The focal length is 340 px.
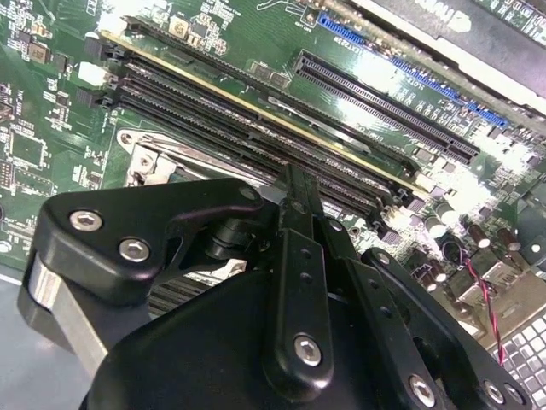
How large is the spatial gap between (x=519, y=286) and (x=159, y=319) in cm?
18.8

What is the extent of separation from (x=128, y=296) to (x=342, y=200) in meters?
0.123

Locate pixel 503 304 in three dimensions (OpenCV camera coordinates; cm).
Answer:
(12.4, 5.5, 17.9)

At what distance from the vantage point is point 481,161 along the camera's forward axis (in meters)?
0.163

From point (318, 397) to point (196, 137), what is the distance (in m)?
0.127

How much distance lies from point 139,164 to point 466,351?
0.154 m

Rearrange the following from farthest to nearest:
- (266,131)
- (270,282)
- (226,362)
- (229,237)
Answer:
(266,131)
(229,237)
(270,282)
(226,362)

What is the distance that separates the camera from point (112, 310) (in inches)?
2.75

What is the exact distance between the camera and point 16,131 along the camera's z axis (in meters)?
0.167

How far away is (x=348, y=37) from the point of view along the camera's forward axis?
0.131m

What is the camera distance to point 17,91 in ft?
0.515

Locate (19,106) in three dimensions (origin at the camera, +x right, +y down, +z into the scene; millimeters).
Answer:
(-121, -46, 161)

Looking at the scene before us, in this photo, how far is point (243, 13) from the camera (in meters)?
0.136

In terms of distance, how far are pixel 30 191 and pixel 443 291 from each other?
0.242 metres

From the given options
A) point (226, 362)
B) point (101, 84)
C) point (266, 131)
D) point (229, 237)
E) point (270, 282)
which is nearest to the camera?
point (226, 362)

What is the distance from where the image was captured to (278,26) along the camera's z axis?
138mm

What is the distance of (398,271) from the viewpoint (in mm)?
118

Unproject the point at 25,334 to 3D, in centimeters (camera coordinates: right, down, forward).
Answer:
(-14.1, 7.5, 19.1)

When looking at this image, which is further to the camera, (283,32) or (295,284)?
(283,32)

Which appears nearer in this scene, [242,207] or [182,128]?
[242,207]

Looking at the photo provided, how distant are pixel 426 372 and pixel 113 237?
0.242 ft

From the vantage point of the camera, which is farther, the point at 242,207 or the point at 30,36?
the point at 30,36

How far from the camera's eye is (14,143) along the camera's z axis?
17.1 cm
